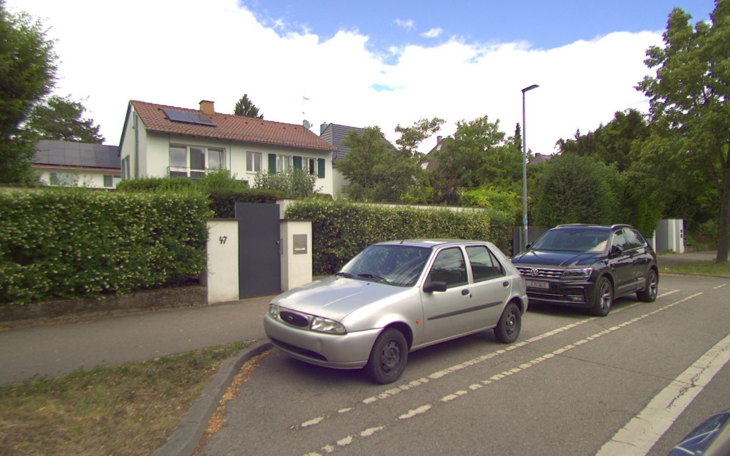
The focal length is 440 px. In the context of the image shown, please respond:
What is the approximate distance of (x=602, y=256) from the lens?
8333 mm

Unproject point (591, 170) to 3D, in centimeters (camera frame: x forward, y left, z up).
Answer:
(1904, -936, 231)

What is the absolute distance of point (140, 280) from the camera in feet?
22.1

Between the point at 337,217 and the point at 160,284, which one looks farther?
the point at 337,217

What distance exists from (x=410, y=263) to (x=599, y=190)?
1519 centimetres

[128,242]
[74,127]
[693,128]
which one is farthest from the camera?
[74,127]

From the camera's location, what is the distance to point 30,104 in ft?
29.6

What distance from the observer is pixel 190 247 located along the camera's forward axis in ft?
23.6

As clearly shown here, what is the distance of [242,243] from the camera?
820 cm

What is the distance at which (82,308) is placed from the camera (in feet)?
20.2

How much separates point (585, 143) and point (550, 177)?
1077 inches

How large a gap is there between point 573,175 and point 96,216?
17.4 metres

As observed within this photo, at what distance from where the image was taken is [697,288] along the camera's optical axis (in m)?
12.1

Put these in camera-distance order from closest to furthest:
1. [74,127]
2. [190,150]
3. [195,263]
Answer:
[195,263]
[190,150]
[74,127]

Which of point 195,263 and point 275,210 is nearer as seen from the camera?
point 195,263

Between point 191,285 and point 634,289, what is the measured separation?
27.6 feet

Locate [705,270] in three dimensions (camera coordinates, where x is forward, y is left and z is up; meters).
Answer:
(16.29, -11.82, -1.42)

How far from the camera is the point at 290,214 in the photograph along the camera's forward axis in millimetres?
9750

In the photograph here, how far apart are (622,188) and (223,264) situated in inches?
844

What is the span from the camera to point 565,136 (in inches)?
1744

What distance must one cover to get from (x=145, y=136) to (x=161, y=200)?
16.4 m

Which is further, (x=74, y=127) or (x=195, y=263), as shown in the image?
(x=74, y=127)

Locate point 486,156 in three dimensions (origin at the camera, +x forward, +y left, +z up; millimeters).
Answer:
(40745, -10893, 6184)
